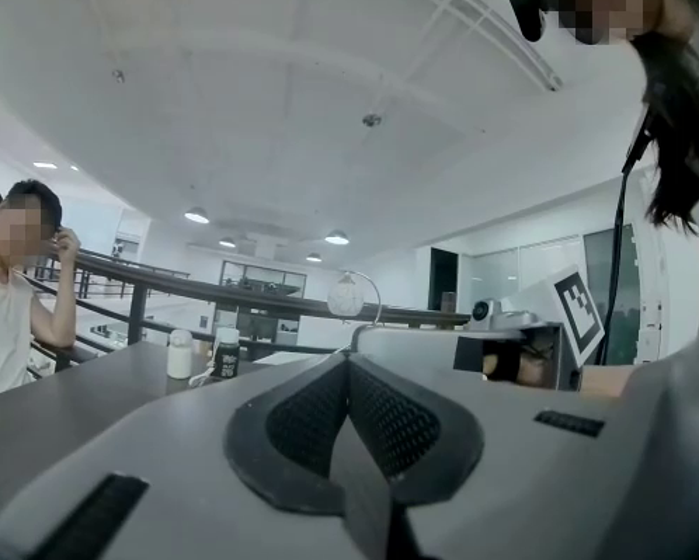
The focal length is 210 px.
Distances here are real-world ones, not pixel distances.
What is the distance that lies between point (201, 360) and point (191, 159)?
4373 millimetres

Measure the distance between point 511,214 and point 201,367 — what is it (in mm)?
3004

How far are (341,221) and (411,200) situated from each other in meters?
1.96

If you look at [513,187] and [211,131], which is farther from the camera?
[211,131]

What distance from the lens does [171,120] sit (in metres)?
2.23

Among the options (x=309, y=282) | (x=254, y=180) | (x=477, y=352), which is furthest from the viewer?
(x=309, y=282)

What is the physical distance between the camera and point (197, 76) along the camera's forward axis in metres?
1.64

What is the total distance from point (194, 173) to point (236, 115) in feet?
6.28

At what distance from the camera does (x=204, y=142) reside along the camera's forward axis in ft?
9.13

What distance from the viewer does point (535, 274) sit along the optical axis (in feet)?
10.25

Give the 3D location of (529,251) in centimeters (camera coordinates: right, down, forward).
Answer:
(338.8, -43.1, 325.6)

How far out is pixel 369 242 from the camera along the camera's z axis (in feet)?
16.67

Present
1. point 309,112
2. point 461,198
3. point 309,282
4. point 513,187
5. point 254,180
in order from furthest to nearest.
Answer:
point 309,282 → point 254,180 → point 461,198 → point 309,112 → point 513,187

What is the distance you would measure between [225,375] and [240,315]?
7.07m

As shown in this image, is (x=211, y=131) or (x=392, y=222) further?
(x=392, y=222)

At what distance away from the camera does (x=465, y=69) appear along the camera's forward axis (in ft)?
4.97

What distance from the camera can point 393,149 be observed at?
3.02 m

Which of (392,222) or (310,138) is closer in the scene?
(310,138)

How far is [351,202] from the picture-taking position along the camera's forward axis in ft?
14.62

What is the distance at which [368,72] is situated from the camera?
5.806ft

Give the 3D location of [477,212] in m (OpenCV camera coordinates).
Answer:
(1.749, -0.875, 2.514)

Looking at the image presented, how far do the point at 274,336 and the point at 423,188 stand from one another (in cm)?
599.2

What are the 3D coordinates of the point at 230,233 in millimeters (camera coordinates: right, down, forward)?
(-3579, -1327, 5775)
